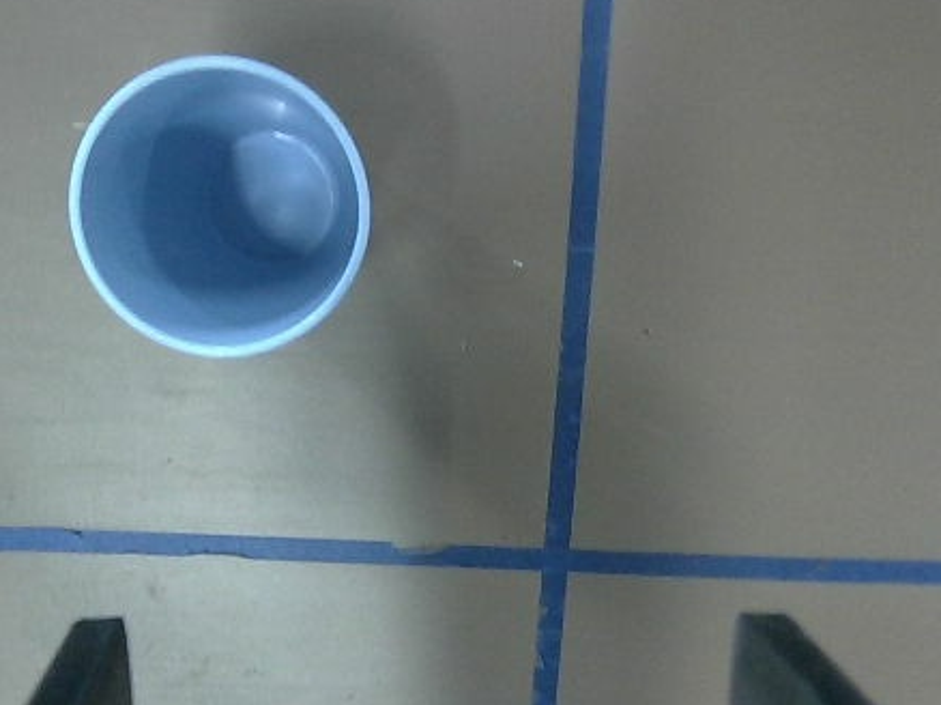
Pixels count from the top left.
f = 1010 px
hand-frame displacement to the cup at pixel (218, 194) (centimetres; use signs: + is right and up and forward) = (-7, 7, 22)
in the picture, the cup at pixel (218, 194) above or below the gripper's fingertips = above
